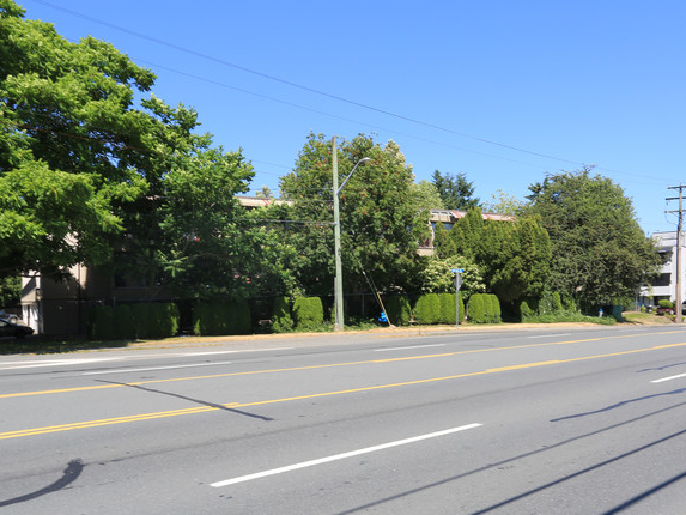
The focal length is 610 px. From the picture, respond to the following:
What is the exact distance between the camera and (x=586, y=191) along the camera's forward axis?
47470 millimetres

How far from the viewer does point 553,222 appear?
45.5 meters

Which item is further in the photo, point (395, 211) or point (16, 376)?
point (395, 211)

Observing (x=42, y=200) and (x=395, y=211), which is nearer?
(x=42, y=200)

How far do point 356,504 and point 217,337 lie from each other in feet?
74.5

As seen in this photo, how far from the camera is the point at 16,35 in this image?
1979 cm

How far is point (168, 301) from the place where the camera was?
29895 millimetres

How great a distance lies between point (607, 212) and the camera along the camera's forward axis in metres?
44.2

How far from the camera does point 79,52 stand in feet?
71.5

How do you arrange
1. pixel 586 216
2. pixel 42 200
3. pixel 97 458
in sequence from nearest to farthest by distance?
1. pixel 97 458
2. pixel 42 200
3. pixel 586 216

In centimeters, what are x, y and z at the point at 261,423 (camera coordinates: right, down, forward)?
(-104, 212, 787)

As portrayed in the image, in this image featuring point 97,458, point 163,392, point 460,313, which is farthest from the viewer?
point 460,313

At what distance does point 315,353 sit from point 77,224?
856cm

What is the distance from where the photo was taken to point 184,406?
29.2 ft

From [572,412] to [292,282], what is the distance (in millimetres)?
22089

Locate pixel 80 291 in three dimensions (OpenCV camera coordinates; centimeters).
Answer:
(-1373, 179, 3240)

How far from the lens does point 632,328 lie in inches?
1468

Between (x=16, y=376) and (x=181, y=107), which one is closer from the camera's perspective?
(x=16, y=376)

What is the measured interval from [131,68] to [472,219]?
22599mm

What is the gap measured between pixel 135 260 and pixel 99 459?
62.7ft

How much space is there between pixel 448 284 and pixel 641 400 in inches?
1027

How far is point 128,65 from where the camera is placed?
23.9 meters

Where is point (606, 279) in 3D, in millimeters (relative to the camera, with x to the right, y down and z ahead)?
(18455, 1550, 42519)
